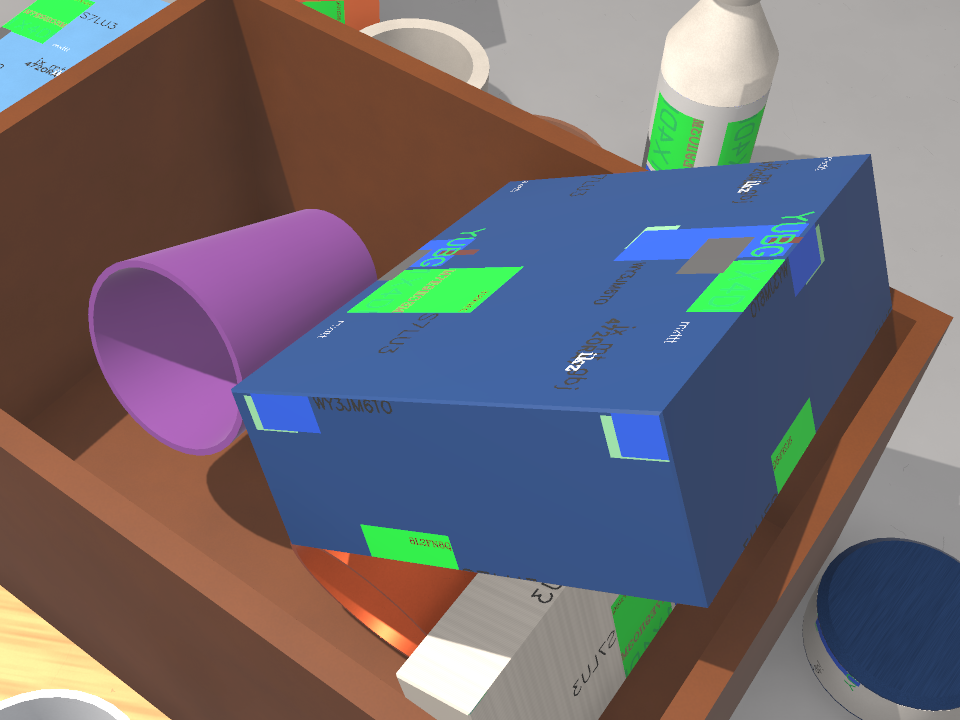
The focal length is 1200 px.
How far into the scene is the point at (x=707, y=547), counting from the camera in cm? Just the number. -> 33.5
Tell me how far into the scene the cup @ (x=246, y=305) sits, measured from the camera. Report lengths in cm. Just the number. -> 48.5
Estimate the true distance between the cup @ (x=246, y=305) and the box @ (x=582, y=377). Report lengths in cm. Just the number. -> 19.2
